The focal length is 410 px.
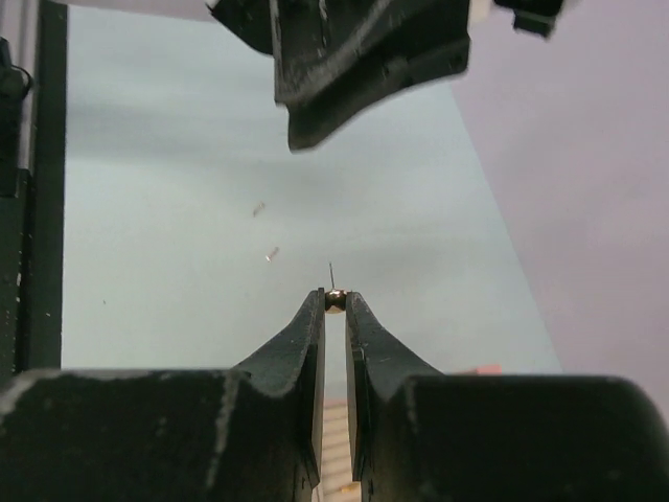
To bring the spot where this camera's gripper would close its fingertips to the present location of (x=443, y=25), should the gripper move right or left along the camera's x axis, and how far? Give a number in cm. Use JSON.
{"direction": "right", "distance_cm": 5.7}

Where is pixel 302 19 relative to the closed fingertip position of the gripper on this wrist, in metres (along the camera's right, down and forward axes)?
(-0.016, -0.126, 0.039)

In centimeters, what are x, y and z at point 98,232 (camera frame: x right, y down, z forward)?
(-30.8, -2.7, 51.9)

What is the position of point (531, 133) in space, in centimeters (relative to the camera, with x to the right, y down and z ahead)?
(32.4, -20.3, 68.5)

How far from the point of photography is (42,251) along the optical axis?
0.491m

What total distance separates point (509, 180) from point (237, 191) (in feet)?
1.569

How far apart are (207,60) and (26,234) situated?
0.399 metres

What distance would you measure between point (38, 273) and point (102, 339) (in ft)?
0.370

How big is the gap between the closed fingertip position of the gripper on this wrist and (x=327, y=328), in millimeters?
425

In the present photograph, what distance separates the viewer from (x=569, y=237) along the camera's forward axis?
0.635 m

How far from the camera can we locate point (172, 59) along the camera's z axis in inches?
26.40

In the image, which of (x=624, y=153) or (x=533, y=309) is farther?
(x=533, y=309)

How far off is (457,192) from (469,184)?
4.0cm

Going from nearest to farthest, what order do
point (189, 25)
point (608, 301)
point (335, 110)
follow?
1. point (335, 110)
2. point (608, 301)
3. point (189, 25)

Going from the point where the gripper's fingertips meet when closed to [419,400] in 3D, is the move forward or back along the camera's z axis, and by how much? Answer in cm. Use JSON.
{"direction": "back", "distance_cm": 11.0}

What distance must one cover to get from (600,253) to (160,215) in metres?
0.628

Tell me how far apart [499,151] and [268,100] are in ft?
1.401

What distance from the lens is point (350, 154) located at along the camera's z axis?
2.328 feet

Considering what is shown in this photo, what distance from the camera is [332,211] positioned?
0.648 metres

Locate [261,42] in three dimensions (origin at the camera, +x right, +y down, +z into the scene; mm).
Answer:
(-59, -160, 307)

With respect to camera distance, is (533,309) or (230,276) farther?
(533,309)

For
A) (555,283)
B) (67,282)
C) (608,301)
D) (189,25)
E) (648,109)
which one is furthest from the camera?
(189,25)

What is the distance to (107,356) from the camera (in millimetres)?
466

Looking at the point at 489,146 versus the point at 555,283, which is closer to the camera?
the point at 555,283

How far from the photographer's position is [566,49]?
61.8 centimetres

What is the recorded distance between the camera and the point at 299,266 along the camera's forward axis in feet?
1.936

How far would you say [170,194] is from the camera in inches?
22.51
